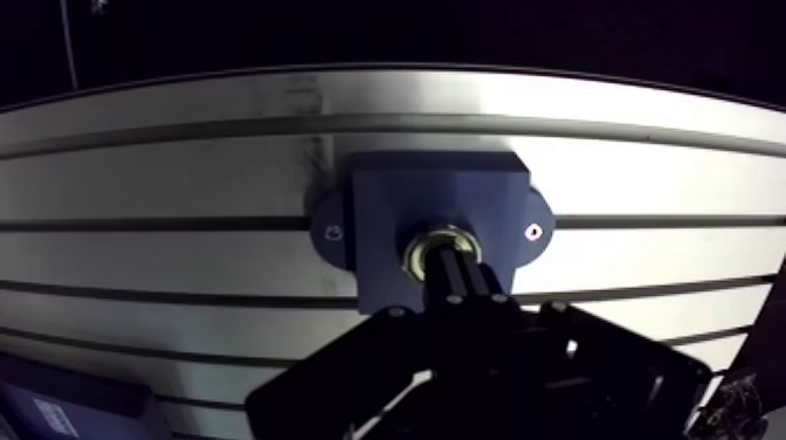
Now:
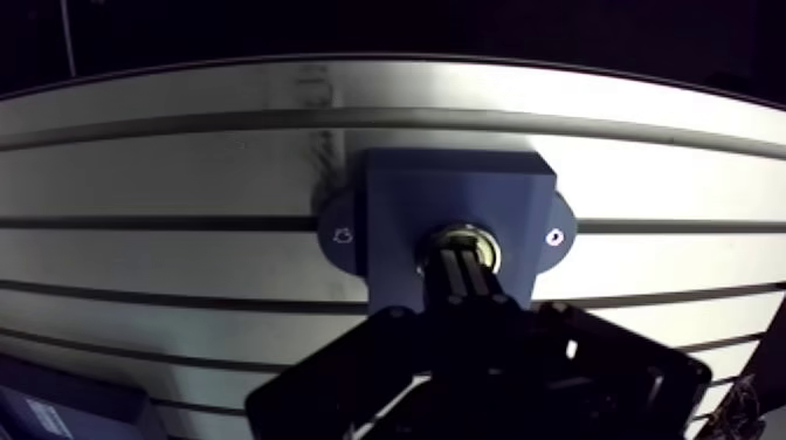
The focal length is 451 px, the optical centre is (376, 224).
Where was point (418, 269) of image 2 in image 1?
[403, 267]
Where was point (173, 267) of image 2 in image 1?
[175, 266]
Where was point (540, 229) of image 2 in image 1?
[519, 225]
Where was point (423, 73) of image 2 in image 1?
[408, 81]
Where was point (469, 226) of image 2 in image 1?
[451, 226]
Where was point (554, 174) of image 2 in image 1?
[528, 172]
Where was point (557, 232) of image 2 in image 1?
[535, 227]
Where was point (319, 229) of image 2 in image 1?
[312, 228]
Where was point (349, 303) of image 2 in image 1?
[341, 298]
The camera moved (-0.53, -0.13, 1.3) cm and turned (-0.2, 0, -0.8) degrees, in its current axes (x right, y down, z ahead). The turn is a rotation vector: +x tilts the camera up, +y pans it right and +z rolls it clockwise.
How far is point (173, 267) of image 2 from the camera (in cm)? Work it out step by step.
Match in image 1: (175, 266)
Lens distortion: too large to triangulate
Depth by eye ≈ 21.9 cm
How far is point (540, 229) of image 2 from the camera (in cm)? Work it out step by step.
Match in image 1: (519, 225)
Lens distortion: too large to triangulate
Depth by eye ≈ 17.6 cm
